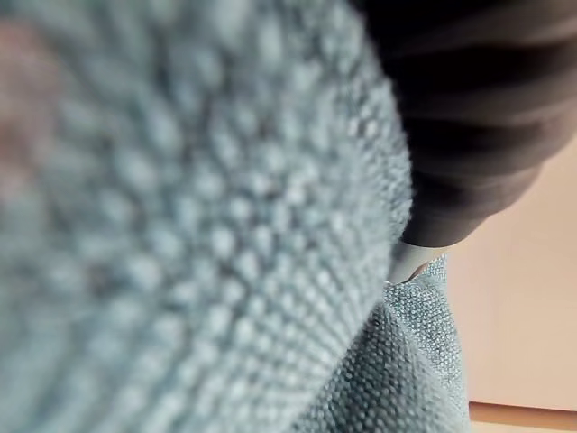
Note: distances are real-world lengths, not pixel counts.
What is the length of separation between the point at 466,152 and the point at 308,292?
48 millimetres

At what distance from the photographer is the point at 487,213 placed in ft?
0.256

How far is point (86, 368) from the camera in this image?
42mm

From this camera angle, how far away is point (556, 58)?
0.167ft

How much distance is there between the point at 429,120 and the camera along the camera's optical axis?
62 millimetres

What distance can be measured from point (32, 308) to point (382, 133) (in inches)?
2.66

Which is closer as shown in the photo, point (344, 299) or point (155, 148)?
point (155, 148)

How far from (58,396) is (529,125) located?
0.103 m

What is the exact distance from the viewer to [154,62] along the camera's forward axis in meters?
0.040

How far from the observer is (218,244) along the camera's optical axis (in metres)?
0.048

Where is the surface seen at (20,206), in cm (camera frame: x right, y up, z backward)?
(-3.8, 0.2, -3.7)

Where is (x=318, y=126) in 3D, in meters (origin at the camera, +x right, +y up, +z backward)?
(0.004, 0.019, -0.052)

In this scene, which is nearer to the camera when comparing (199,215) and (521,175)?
(199,215)

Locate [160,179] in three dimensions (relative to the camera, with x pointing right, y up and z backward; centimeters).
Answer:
(-2.1, 0.7, -4.4)

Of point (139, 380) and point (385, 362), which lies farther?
point (385, 362)

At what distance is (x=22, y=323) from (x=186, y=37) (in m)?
0.048

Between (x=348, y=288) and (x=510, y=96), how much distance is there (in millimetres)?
54

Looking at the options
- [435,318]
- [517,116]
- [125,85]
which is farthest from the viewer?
[435,318]

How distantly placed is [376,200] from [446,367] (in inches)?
2.93

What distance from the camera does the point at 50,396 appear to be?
0.040 m

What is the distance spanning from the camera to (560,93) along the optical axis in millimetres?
56

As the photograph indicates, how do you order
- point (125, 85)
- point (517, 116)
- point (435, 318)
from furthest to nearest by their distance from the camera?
point (435, 318) > point (517, 116) > point (125, 85)

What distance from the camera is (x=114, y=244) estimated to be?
0.043 meters
